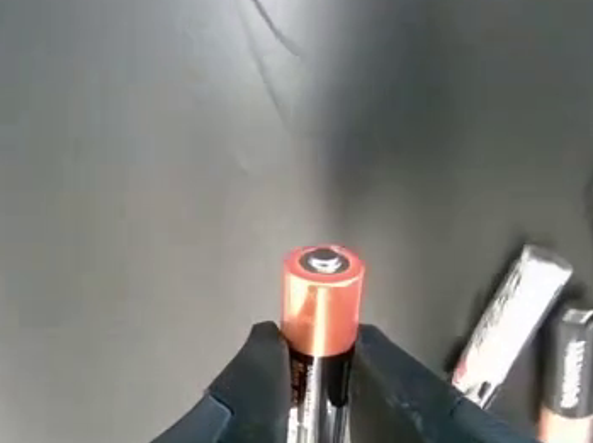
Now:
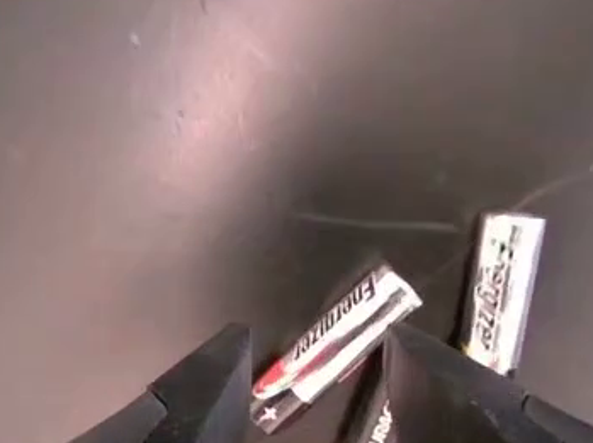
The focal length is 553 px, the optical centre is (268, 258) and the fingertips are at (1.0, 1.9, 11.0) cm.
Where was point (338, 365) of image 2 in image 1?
[516, 341]
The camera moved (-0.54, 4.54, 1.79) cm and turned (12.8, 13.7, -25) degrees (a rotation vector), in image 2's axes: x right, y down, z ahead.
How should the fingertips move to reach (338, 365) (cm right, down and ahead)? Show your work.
Same point in image 1: (516, 341)
Lens distortion: small
Corrected for the turn = (516, 341) rotated by (-12.8, -13.7, 25) degrees = (302, 533)
Shift in y = 533 - 365 = 168 px
Pixels from centre = 533 - 258 = 275 px
Depth = (focal length · move down - pixels from centre · move ahead) / shift = (553 · 4.54 - 275 · 1.79) / 168 = (2510.62 - 492.25) / 168 = 2018.37 / 168 = 12.0 cm
Right of the camera = (x - centre x) · depth / focal length = (338 - 268) · 12.0 / 553 = 1.5 cm
Down from the camera = (y - centre y) · depth / focal length = (365 - 258) · 12.0 / 553 = 2.3 cm
From the fingertips = (right, down, depth) - fingertips = (1.5, 2.3, 12.0) - (1.0, 1.9, 11.0) = (0.5, 0.4, 1.0) cm
Between the fingers? maybe
